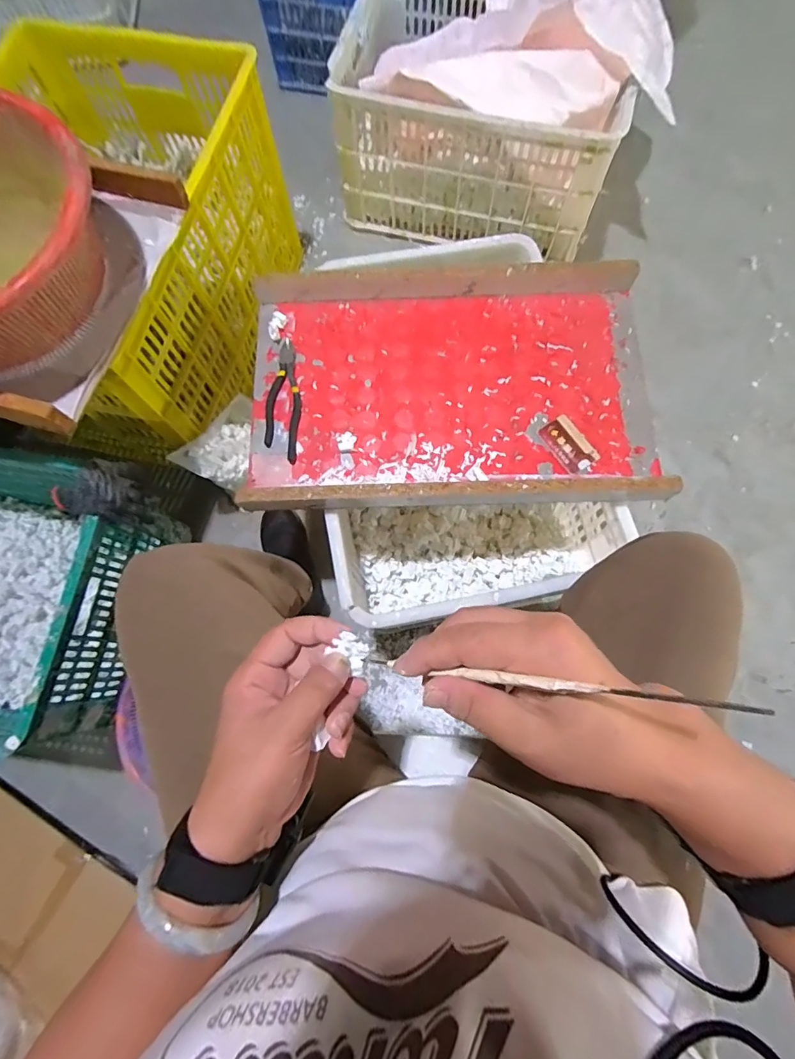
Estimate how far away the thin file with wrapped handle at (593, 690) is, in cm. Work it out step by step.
Edges: (370, 662), (771, 716)
Real span ≈ 18.7 cm
Apparent span = √((771 − 370)² + (716 − 662)²) = 405 px
Focal length ≈ 460 px
Distance from the camera = focal length × real span ÷ apparent span = 460 × 18.7 ÷ 405 = 21.2 cm
